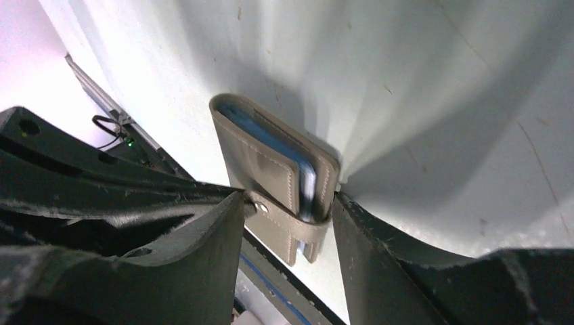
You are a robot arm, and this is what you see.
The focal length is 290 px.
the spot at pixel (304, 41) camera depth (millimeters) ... 110
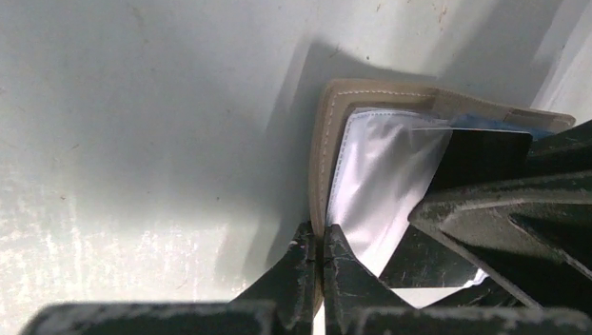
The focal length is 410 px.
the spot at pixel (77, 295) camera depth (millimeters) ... 115
